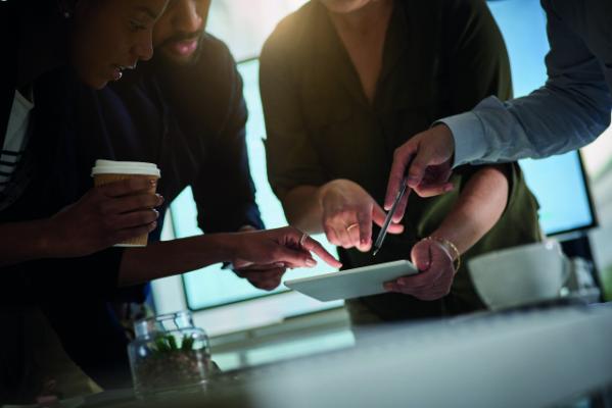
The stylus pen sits 1.6 meters from the camera.
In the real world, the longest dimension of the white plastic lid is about 0.1 meters.
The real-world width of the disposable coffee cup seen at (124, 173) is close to 0.1 meters.
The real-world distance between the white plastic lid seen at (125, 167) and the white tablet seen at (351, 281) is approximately 0.4 meters.
